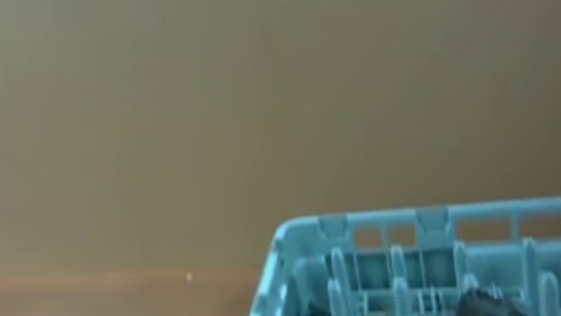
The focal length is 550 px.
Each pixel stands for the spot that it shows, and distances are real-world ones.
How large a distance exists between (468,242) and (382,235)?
0.08m

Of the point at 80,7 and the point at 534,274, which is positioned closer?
the point at 534,274

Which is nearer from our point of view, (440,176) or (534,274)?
(534,274)

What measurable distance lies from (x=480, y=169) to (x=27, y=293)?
60.5 cm

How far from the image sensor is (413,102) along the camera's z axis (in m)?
0.62

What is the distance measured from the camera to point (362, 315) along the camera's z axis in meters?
0.56

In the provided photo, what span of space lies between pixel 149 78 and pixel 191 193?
15.7 centimetres

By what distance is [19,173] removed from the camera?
2.373 feet

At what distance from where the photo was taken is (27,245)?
2.517 feet

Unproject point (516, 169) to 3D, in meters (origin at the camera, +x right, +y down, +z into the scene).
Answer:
(0.248, 0.011, 0.637)

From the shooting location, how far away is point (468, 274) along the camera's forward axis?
0.55 m

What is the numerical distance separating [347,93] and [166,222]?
0.29 meters

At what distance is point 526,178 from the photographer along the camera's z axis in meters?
0.64

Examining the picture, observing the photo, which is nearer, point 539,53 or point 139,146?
point 539,53

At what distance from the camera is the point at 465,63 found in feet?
1.97

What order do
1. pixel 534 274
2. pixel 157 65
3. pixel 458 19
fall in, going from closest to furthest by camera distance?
pixel 534 274 → pixel 458 19 → pixel 157 65

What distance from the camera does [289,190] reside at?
0.68 meters

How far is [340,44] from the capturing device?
609mm

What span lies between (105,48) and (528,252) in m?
0.49

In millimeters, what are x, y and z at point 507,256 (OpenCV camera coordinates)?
(202, 87, 546)

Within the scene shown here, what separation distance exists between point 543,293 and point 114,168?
485 mm

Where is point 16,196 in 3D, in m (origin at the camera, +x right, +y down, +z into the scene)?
(-0.377, 0.057, 0.739)

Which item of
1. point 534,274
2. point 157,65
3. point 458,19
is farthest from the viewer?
point 157,65
